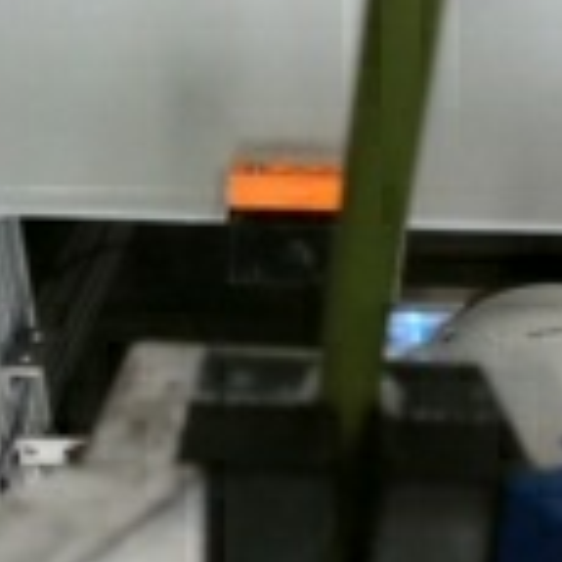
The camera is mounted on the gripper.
1. Looking at this photo, what's the depth of point column 535, row 290? No need to be exact. Tell me briefly.
Looks like 45 cm.
2. Is point column 486, row 124 in excess of 19 cm from the lens?
yes
3. need distance point column 535, row 290 to point column 41, row 461
No need to be exact. Tell me briefly.
Looks like 35 cm.
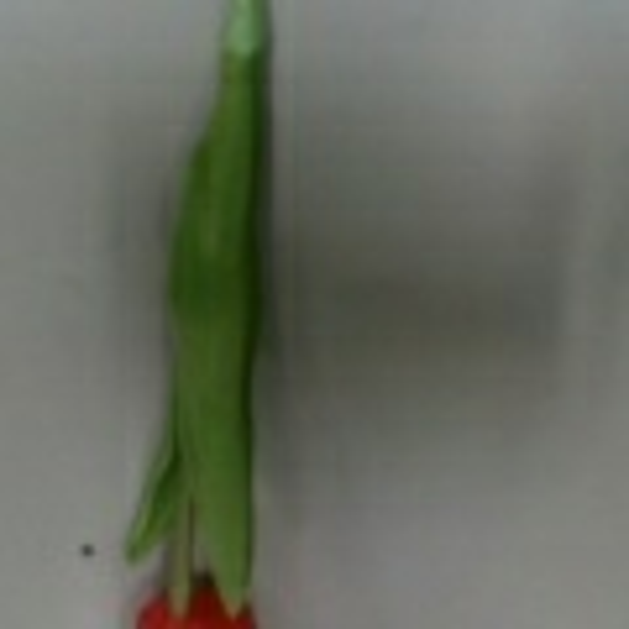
4. Looking at this photo, what's the depth of point column 479, row 516? No need to be exact. Tell me briefly.
Looks like 20 cm.
5. Is point column 369, row 579 in excess of 50 cm from the lens?
no
6. need distance point column 290, row 102 to point column 500, row 306
No need to be exact. Tell me briefly.
Looks like 6 cm.
